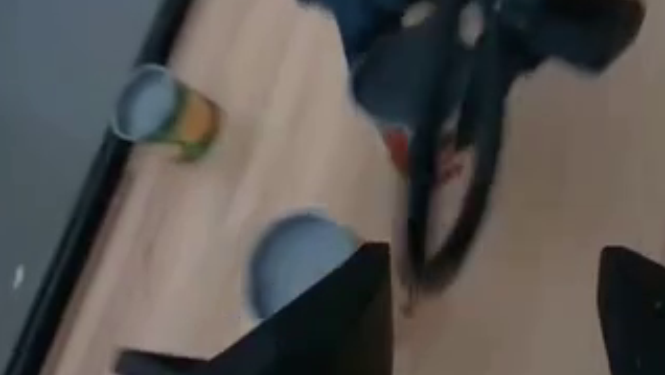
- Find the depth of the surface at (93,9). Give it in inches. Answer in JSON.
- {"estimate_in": 93.3}
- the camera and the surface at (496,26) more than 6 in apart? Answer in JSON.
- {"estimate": true}
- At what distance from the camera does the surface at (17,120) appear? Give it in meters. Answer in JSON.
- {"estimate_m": 2.353}
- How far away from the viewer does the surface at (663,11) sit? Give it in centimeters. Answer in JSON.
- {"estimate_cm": 37.5}
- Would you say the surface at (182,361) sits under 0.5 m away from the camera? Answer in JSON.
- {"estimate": true}
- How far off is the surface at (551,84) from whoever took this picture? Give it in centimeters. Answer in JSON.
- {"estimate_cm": 39.8}
